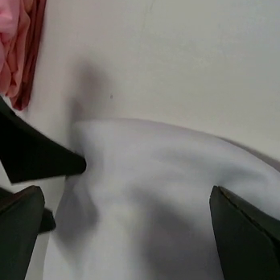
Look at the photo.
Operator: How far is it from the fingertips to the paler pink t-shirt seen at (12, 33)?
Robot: 35.4 centimetres.
